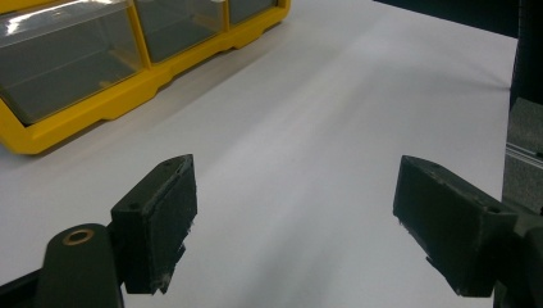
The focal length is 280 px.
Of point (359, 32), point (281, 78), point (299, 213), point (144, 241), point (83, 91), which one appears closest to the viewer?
point (144, 241)

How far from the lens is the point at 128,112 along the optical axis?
0.29 meters

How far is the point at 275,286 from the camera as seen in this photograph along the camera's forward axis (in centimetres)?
18.7

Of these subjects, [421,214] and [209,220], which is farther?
[209,220]

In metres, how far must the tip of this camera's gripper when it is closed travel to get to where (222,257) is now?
0.12

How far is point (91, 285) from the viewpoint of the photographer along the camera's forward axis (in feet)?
0.16

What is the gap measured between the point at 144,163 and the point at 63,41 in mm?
113

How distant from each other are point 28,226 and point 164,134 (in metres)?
0.12

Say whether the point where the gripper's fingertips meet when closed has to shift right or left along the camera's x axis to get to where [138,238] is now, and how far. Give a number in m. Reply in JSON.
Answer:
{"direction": "left", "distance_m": 0.041}

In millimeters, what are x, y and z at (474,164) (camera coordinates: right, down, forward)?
(204, 11, 277)

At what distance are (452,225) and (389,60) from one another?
0.38 meters

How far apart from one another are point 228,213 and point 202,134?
0.301ft

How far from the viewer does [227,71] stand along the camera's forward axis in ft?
1.14

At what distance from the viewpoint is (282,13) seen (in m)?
0.43

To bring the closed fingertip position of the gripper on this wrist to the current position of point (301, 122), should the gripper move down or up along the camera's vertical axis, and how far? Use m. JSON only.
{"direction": "up", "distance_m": 0.041}

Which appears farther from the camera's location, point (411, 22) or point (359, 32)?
point (411, 22)

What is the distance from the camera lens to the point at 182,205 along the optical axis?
8.3 cm

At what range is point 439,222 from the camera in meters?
0.07

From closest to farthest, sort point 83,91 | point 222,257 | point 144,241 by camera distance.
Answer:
point 144,241
point 222,257
point 83,91

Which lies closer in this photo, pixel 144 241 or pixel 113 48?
pixel 144 241

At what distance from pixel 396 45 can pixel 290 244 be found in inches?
14.61

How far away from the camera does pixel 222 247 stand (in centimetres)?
20.2

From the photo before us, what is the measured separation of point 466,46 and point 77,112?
1.789ft

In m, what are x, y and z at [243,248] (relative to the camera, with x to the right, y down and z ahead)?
(-0.020, 0.069, 0.203)

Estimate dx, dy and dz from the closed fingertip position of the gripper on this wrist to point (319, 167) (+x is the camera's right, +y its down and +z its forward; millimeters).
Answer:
(35, 5, 145)

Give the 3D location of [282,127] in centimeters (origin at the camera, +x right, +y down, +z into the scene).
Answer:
(1.1, -2.7, 28.9)

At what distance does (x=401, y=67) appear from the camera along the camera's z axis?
388mm
